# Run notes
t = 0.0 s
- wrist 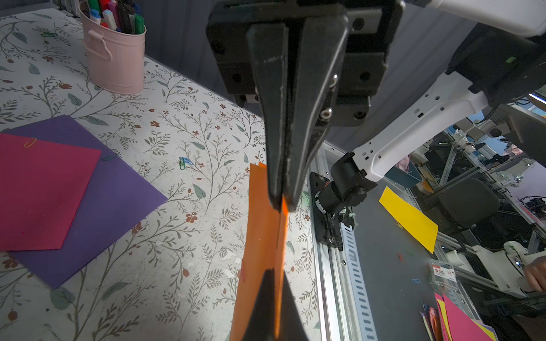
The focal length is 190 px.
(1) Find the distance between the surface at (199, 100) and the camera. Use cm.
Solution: 50.8 cm
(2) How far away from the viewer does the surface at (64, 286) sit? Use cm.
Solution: 20.8 cm
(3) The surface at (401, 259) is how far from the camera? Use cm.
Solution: 52.5 cm
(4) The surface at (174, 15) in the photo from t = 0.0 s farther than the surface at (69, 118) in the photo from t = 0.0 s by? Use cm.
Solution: 18.9 cm
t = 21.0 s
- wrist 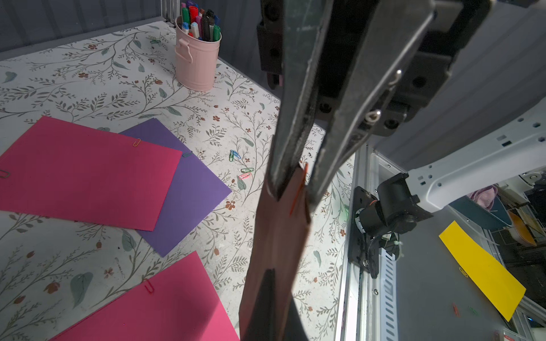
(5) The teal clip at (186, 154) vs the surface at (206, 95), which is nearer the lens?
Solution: The teal clip at (186, 154)
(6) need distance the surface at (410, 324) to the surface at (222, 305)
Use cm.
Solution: 36.8 cm
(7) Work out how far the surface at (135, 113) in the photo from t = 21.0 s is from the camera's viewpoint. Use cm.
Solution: 37.8 cm
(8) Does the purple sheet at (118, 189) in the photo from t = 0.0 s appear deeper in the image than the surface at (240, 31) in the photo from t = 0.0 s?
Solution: Yes
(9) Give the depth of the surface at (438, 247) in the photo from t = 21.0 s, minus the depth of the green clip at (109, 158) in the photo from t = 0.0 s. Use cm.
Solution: 21.9 cm
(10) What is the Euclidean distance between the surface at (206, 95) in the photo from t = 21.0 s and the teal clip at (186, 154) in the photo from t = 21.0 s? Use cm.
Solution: 18.3 cm
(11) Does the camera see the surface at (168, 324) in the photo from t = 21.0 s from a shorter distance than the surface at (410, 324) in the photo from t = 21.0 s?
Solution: Yes
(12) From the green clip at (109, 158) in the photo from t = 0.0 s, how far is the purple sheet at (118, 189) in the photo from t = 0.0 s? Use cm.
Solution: 5.8 cm
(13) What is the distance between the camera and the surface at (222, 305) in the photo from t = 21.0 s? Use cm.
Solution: 27.2 cm
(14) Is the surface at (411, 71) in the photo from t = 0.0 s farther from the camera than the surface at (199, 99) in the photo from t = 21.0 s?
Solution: Yes
